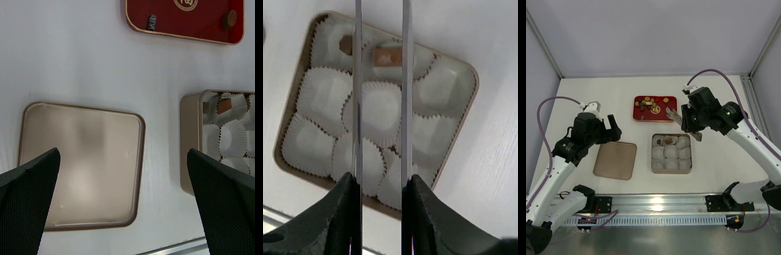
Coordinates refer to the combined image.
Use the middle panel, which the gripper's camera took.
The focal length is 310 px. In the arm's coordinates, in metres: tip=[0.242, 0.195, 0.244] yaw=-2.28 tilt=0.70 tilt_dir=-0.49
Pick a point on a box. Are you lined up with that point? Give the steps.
Box: at (471, 83)
Going straight down, the gripper lands at: (417, 123)
Offset right in the image ≈ 0.056 m
Offset up in the image ≈ 0.045 m
Image right, in the arm's axes = (cos(yaw), sin(yaw)) = (cos(-2.28), sin(-2.28)) = (-0.651, -0.759)
Image up, in the arm's axes = (-sin(yaw), cos(yaw)) = (0.759, -0.651)
Move = offset right × image right + offset up × image up = 0.056 × (-0.651, -0.759) + 0.045 × (0.759, -0.651) = (-0.002, -0.072) m
Goal = tip + move = (0.242, 0.195) + (-0.002, -0.072) = (0.240, 0.123) m
Length of the move = √((-0.002)² + (-0.072)²) = 0.072 m
Lined up (within 0.02 m)? 0.072 ≥ 0.02, so no
